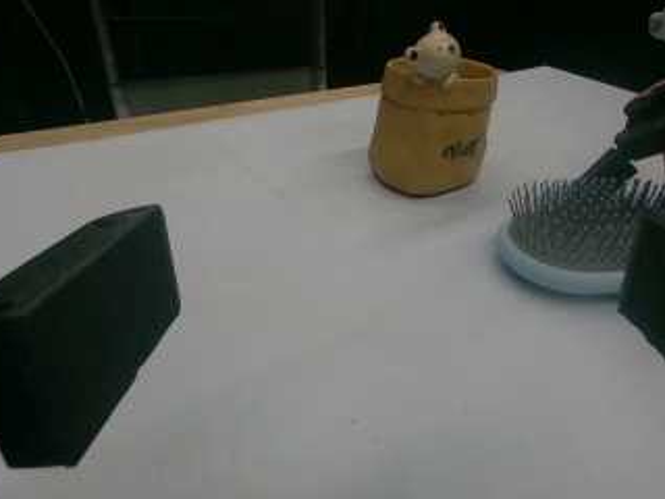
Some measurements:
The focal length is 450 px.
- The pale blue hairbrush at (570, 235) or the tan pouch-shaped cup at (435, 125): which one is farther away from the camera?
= tan pouch-shaped cup
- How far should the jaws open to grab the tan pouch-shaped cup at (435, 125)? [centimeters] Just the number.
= 7.5
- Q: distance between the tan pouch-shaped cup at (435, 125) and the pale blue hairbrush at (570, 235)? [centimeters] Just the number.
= 10.7
